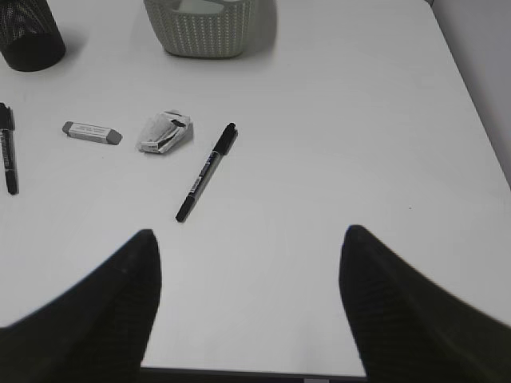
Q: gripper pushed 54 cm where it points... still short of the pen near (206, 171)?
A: No
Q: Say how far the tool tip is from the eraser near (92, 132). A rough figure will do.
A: 38 cm
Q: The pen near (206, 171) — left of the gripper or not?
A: Yes
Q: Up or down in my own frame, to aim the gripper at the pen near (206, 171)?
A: Down
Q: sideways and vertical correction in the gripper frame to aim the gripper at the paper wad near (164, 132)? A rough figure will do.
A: Left: 9 cm, then down: 6 cm
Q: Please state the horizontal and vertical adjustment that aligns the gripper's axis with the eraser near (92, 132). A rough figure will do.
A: Left: 18 cm, then down: 7 cm
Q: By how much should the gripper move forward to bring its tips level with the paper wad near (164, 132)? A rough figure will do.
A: 32 cm
